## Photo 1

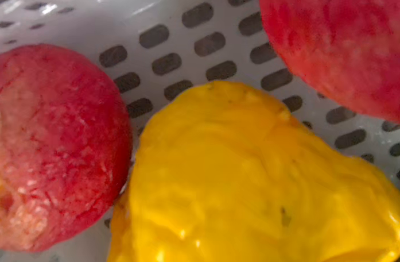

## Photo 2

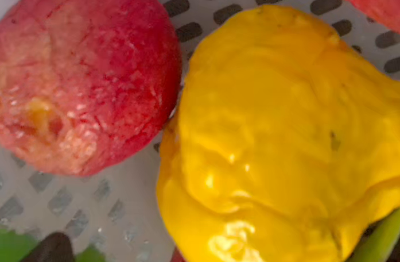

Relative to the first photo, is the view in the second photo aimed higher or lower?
lower

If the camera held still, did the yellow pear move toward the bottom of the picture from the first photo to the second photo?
no

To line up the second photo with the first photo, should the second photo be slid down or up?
down

